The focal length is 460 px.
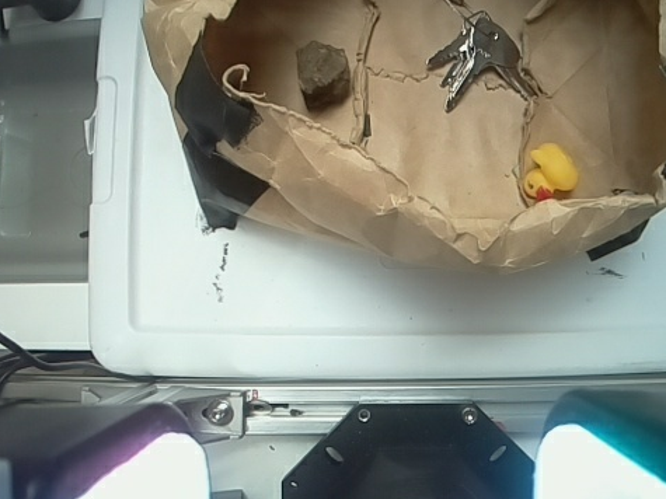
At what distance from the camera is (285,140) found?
17.1cm

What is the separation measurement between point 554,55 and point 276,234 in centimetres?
20.9

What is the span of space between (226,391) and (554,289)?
0.21 metres

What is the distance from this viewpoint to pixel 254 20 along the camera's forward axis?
0.993 ft

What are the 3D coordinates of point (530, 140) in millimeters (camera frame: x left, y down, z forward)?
(-123, -68, 283)

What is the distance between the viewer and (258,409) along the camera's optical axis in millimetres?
280

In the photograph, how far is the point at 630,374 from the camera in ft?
0.88

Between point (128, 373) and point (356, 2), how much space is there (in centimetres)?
27.8

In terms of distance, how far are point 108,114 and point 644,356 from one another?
37.1cm

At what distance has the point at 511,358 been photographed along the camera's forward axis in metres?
0.27

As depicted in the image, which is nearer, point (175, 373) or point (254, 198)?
point (254, 198)

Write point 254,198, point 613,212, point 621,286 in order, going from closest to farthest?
point 613,212, point 254,198, point 621,286

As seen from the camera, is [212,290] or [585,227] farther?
[212,290]

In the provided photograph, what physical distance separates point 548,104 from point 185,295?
25.6 cm

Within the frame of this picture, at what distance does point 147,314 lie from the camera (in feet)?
0.95

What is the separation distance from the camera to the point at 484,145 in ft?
0.94

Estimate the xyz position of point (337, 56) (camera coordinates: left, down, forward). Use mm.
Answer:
(-2, -113, 274)

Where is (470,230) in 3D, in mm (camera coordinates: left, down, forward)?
(-49, -7, 164)

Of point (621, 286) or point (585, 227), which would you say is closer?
point (585, 227)

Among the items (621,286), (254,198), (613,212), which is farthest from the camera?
(621,286)

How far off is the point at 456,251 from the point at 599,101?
7.60 inches

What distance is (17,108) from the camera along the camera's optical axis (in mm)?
368

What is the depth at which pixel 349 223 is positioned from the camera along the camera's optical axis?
7.20 inches
